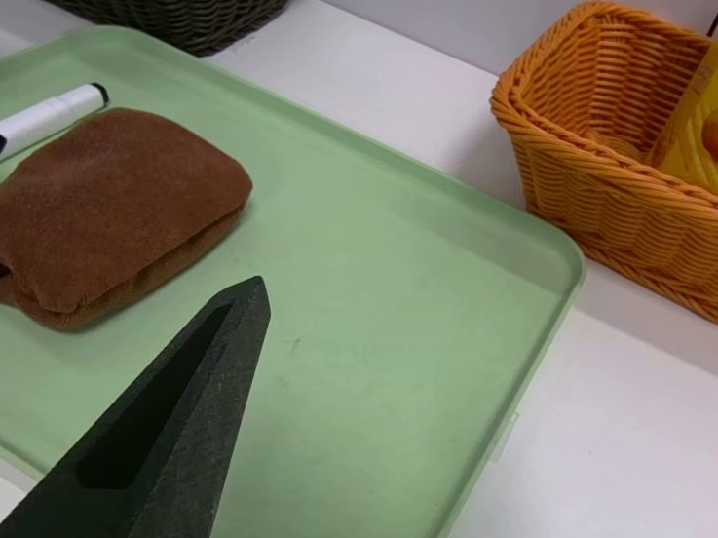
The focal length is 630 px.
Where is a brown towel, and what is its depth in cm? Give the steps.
Pixel: (116, 206)
Edges: (46, 145), (141, 296)
Apparent size = √((141 − 46)² + (296 − 145)²) = 178 px
Actual size ≈ 8.5 cm
Depth = focal length × actual size ÷ apparent size = 630 × 8.5 ÷ 178 = 30.1 cm
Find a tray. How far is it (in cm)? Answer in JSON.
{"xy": [423, 282], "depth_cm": 35.0}
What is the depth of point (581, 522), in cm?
27.8
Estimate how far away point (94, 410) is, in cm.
26.9
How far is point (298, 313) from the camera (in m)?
0.320
